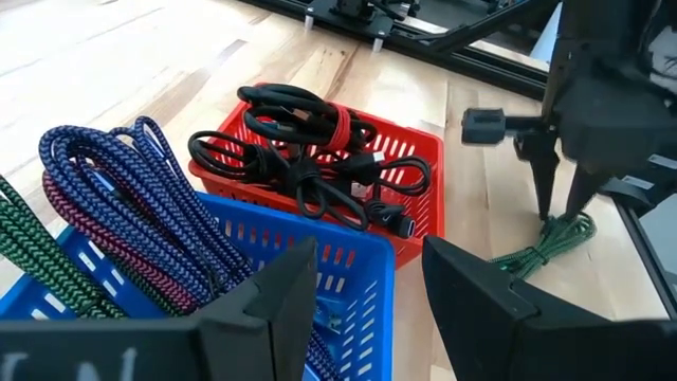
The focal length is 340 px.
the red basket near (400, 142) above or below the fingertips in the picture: Above.
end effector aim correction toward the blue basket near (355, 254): Left: 0.002 meters and down: 0.041 meters.
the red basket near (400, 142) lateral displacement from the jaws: Right: 0.036 meters.
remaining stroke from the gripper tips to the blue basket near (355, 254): 0.071 meters.
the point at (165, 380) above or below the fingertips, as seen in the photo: Below.
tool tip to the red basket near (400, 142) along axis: 0.175 meters.
